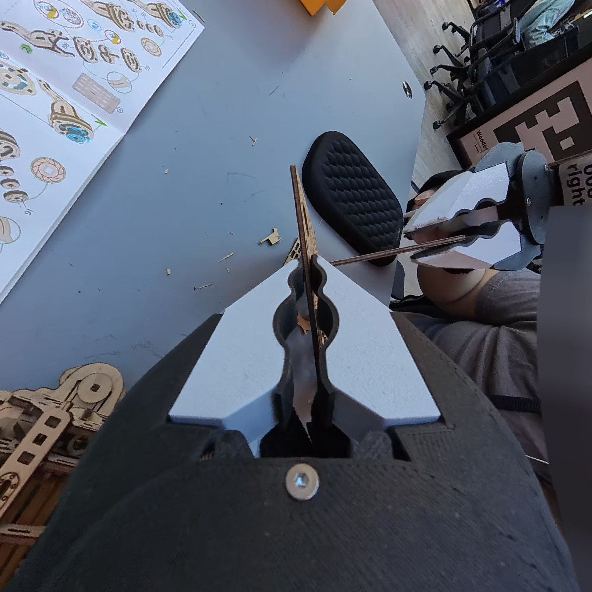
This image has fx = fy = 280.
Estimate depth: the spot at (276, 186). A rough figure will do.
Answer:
Around 29 centimetres
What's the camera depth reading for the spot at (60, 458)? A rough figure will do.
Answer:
Around 11 centimetres
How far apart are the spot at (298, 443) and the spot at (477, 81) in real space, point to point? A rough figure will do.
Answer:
Around 320 centimetres
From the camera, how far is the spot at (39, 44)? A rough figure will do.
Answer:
Around 18 centimetres
